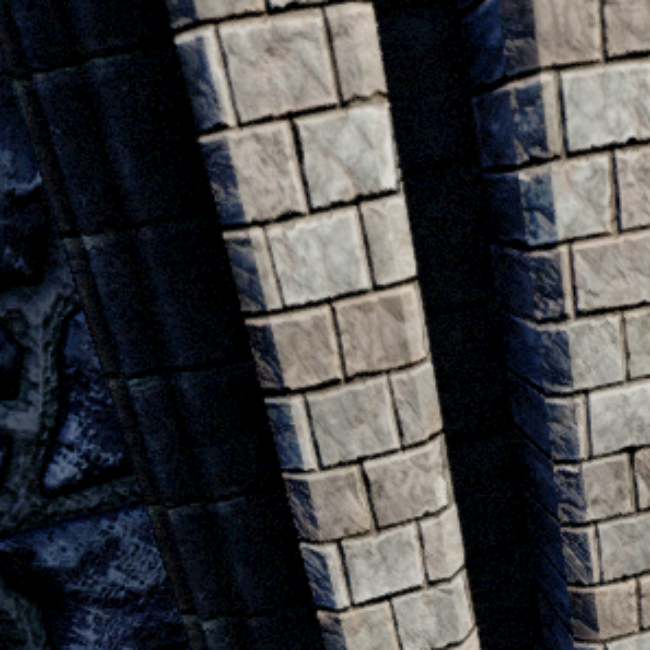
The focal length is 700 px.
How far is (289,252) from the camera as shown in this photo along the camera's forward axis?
2.68ft

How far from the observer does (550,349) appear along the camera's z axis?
0.86 meters

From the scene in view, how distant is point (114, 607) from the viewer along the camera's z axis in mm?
1553

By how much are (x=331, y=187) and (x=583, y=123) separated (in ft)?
0.97

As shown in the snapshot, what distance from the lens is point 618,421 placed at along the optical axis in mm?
872

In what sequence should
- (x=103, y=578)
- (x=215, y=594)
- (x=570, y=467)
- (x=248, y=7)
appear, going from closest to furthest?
(x=248, y=7) < (x=570, y=467) < (x=215, y=594) < (x=103, y=578)

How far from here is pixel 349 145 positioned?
2.63ft

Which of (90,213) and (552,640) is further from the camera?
(552,640)

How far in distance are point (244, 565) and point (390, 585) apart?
24 cm

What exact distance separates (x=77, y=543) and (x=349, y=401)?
0.94m

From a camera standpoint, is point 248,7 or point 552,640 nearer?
point 248,7

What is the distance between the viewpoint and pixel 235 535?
1.02m

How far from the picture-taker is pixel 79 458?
148 cm

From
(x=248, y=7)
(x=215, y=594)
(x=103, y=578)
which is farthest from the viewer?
(x=103, y=578)

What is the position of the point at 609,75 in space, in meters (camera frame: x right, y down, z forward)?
(0.32, -0.28, 0.79)

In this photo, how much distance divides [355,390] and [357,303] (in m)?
0.11

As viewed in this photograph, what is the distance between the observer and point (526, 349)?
0.91m

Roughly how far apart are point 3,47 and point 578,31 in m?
0.69

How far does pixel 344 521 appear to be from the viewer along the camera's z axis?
0.89 metres

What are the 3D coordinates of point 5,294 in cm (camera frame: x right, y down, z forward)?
(-60, -5, 140)

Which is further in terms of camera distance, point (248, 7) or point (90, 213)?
point (90, 213)

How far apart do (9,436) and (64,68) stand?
0.83m

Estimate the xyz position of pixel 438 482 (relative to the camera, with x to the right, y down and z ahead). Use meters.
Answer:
(0.15, 0.21, 0.90)
